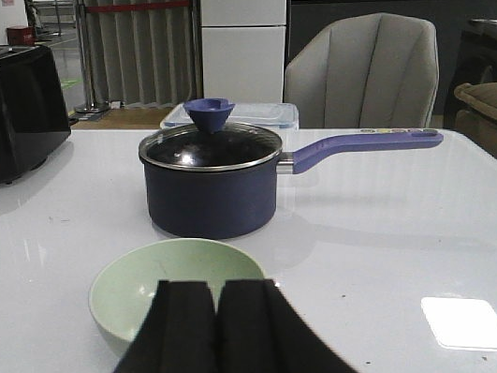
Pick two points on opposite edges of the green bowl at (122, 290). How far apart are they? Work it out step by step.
Actual size ≈ 12.8 cm
Opposite edges: (95, 319), (233, 246)
Size in the image = √((233 - 95)² + (319 - 246)²) = 156 px
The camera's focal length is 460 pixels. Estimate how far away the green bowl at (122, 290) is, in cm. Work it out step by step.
Distance from the camera = focal length · actual size / size in the image = 460 · 12.8 / 156 = 37.7 cm
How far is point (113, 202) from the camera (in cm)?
62.4
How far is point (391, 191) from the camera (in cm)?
63.0
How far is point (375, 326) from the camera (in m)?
0.387
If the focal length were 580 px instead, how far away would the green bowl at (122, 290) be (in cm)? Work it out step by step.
Distance from the camera = focal length · actual size / size in the image = 580 · 12.8 / 156 = 47.6 cm
